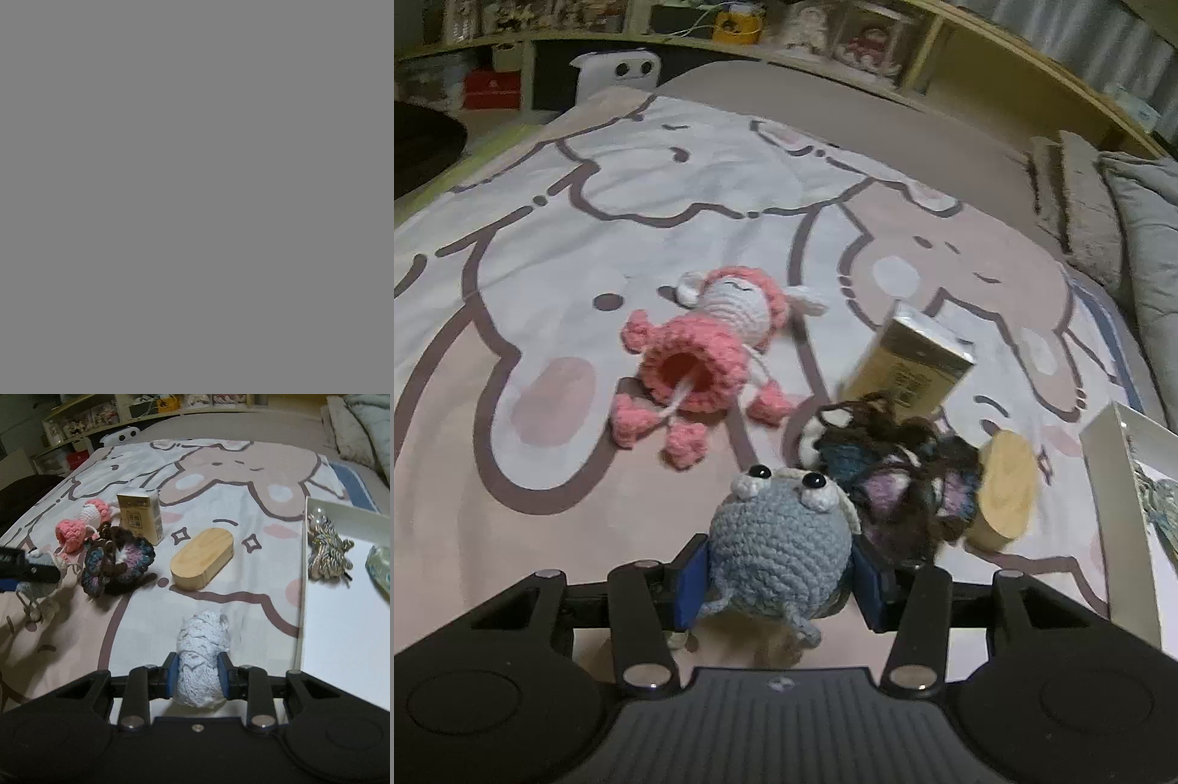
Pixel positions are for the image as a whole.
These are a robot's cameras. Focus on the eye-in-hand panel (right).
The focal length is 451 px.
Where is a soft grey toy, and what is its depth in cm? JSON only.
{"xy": [781, 557], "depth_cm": 12.2}
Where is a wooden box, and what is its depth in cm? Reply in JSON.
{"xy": [1007, 489], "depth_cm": 26.5}
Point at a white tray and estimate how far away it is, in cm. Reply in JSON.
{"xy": [1107, 476], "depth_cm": 30.2}
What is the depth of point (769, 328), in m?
0.27
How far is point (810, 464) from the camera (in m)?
0.25
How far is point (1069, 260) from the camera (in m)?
0.65
